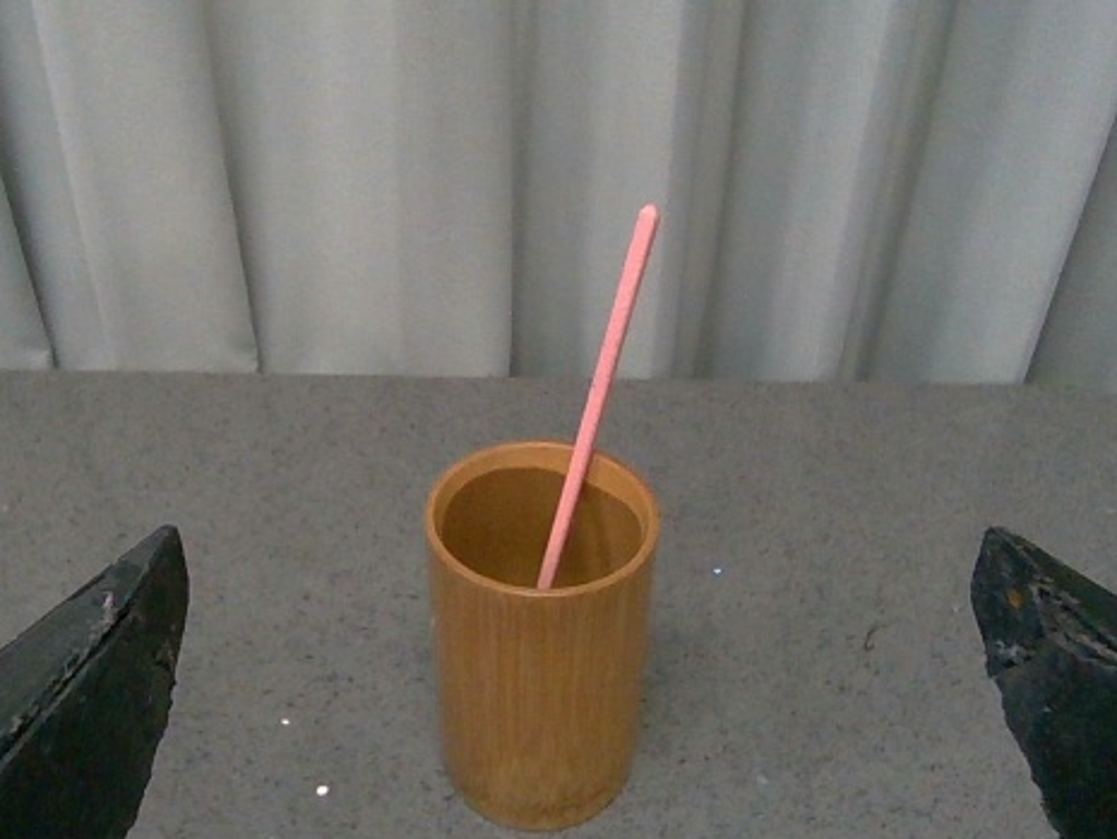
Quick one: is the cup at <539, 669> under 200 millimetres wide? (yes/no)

Yes.

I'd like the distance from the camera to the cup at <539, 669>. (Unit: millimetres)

About 322 millimetres from the camera.

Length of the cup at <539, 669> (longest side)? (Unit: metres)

Approximately 0.147 metres.

